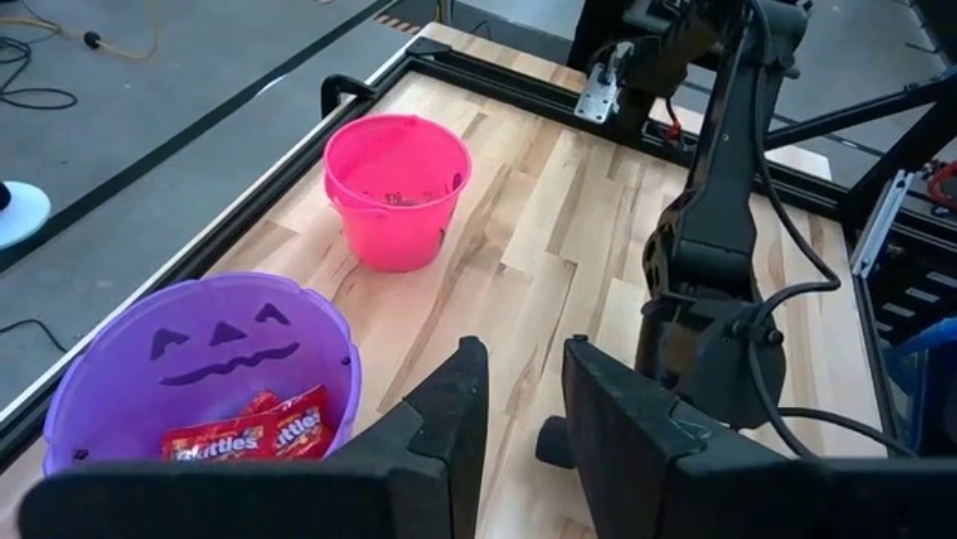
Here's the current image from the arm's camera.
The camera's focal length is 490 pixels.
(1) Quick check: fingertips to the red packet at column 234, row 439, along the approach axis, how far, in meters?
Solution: About 0.211 m
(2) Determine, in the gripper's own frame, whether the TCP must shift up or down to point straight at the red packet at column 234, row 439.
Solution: Down
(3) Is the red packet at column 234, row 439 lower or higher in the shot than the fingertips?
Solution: Lower
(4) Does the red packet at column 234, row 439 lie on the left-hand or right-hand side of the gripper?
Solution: Left
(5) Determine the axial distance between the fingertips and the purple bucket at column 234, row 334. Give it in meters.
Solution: About 0.247 m
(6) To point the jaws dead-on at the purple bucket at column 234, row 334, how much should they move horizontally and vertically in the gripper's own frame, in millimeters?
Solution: Left by 209 mm and down by 121 mm
